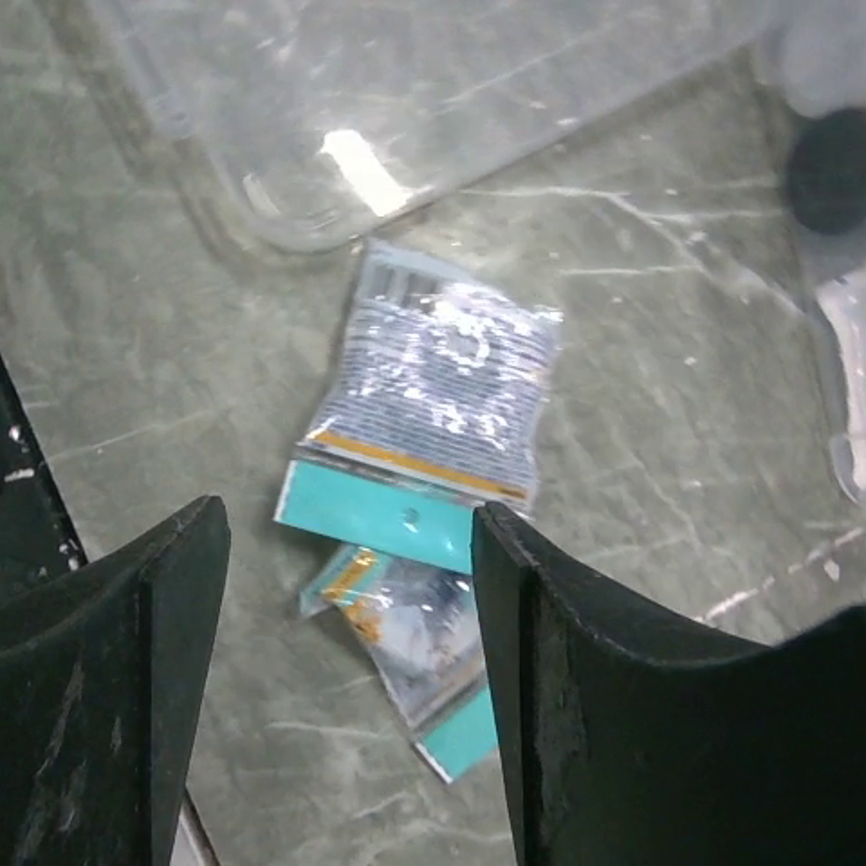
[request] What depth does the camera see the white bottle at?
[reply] 257 mm
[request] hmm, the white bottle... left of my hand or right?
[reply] Right
